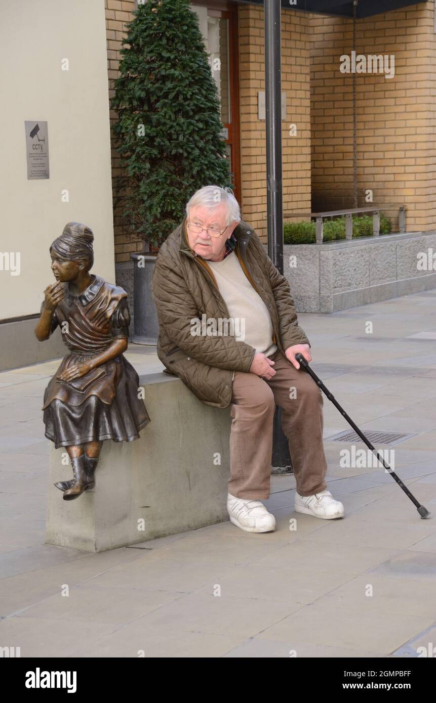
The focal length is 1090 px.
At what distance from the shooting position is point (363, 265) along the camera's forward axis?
46.6 feet

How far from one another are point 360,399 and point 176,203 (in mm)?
3451

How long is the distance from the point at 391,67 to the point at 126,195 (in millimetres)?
6417

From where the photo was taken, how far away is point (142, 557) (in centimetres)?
493

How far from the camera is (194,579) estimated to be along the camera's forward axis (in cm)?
459

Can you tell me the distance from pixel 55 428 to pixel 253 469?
99 cm

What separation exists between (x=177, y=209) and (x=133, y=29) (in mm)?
1868

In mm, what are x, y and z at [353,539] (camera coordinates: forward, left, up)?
(5113, -632, -879)

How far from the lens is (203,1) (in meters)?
13.2

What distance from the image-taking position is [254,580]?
15.0ft

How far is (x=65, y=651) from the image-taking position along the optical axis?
152 inches

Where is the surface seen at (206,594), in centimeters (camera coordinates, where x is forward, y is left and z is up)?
(441, 5, -98)

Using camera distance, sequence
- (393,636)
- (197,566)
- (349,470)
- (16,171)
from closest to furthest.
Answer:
1. (393,636)
2. (197,566)
3. (349,470)
4. (16,171)

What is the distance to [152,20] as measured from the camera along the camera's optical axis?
1080 cm

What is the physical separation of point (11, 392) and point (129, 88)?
3725 millimetres

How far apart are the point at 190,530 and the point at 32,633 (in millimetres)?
1413

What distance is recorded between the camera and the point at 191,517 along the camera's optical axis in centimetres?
535

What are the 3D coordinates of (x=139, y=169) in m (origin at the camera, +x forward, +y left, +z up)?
(10.91, 0.79, 1.82)

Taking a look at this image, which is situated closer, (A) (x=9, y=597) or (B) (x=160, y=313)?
(A) (x=9, y=597)

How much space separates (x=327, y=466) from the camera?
6523 millimetres

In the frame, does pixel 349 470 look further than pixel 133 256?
No

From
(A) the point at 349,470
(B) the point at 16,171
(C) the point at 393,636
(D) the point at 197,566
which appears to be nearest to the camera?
(C) the point at 393,636

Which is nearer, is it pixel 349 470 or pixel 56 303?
pixel 56 303
